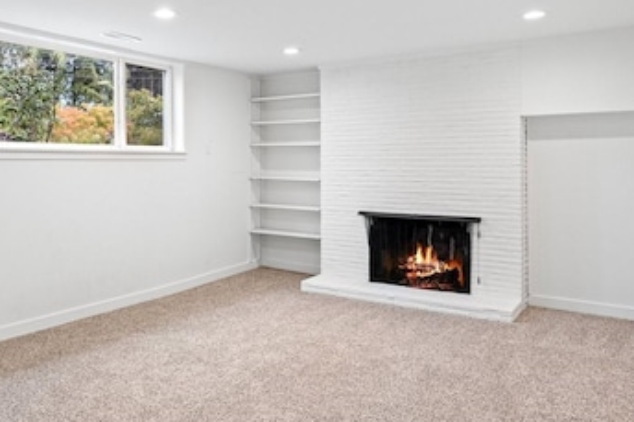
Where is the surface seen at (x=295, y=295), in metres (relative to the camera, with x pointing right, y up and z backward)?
(-0.24, -0.81, -5.79)

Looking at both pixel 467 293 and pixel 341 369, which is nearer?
pixel 341 369

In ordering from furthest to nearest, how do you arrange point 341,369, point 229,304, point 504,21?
point 229,304
point 504,21
point 341,369

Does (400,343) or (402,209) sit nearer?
(400,343)

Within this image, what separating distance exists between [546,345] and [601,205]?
4.94 feet

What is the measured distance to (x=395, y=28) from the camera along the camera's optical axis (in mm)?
4624

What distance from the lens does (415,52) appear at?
18.6 ft

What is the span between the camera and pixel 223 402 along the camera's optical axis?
10.6 ft

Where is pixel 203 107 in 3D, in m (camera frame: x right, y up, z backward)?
(-1.23, 1.12, -6.07)

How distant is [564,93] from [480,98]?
2.23 feet

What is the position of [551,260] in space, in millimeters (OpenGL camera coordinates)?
(2018, -413, -5614)

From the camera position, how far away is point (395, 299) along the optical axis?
5568mm

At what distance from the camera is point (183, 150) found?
5796 millimetres

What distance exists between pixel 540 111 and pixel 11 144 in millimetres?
4433

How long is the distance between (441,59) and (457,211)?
4.74ft

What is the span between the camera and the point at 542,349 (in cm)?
445

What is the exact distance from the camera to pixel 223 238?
6501 mm

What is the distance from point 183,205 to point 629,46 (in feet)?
13.5

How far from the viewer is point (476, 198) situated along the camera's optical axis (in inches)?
224

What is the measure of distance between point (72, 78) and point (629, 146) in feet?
15.4

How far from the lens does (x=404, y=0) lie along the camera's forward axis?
12.5 feet

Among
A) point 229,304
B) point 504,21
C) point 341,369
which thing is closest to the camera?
point 341,369
